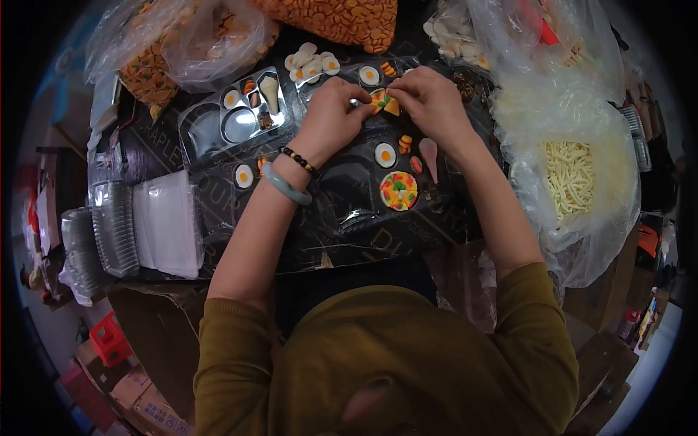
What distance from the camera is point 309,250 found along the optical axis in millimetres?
338

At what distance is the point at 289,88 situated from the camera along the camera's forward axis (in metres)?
0.301

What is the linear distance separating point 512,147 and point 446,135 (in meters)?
0.193

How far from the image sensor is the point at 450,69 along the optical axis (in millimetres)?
302

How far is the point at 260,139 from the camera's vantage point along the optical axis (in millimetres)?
307

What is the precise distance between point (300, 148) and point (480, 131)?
30.5 centimetres

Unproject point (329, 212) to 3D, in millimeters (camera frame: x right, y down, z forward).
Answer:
(-36, -13, 328)

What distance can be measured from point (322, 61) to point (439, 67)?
20.3 cm

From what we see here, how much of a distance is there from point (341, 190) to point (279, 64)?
0.801 ft

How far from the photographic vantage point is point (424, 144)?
30.5 cm

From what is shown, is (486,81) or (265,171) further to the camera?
(486,81)

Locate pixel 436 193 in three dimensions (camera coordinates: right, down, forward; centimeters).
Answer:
(12.8, -4.3, 32.6)

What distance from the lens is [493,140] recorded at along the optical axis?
322 millimetres

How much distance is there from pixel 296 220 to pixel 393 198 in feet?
0.485

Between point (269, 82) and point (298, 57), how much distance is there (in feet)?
0.205

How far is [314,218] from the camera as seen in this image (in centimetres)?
33.0

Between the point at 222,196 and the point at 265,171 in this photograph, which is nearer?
the point at 265,171

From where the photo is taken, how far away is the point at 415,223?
0.339 m

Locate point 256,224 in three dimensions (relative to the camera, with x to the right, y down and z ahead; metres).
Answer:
(-0.100, 0.004, 0.216)

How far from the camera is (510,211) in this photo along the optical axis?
9.14 inches
